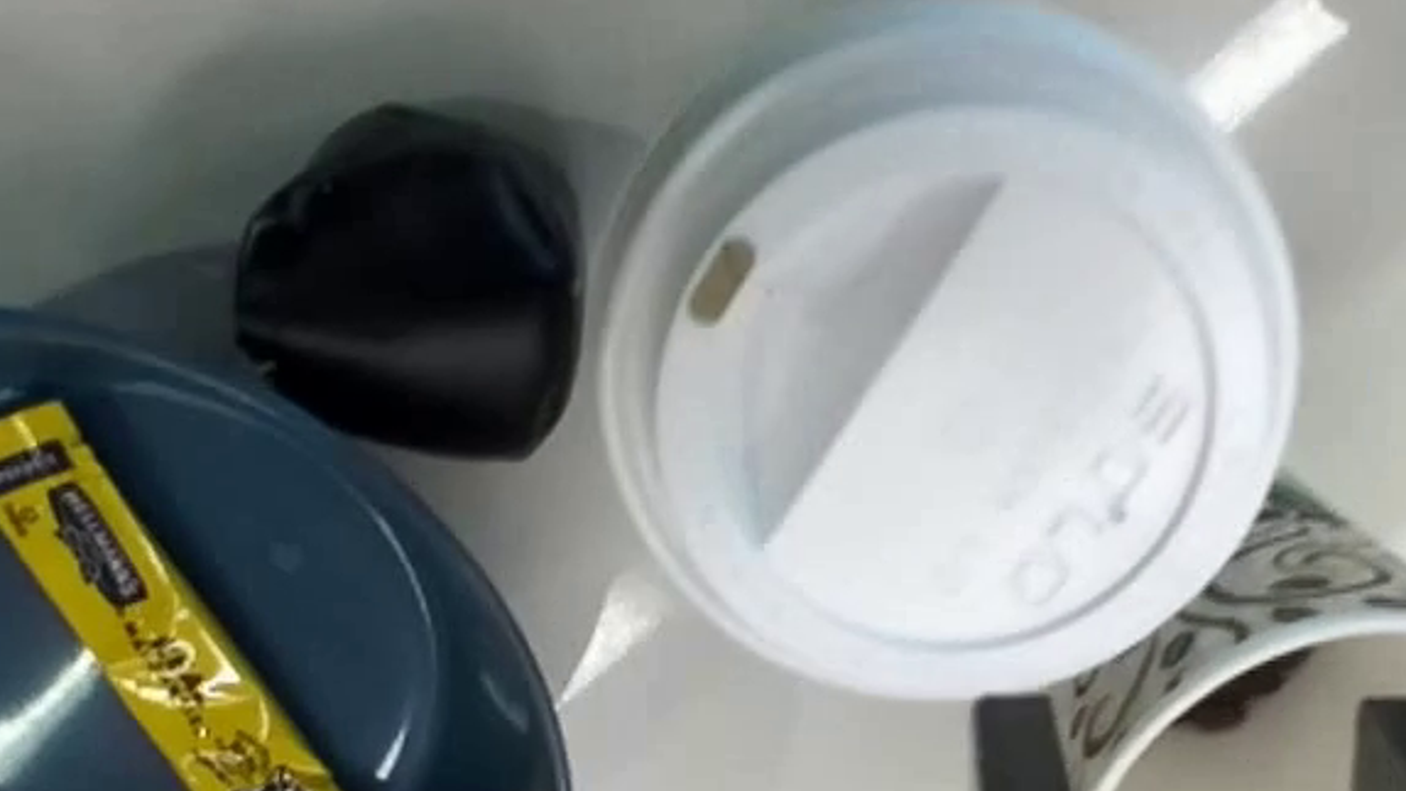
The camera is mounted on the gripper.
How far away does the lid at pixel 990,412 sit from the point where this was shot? around 22 centimeters
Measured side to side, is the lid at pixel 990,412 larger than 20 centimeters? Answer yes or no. no
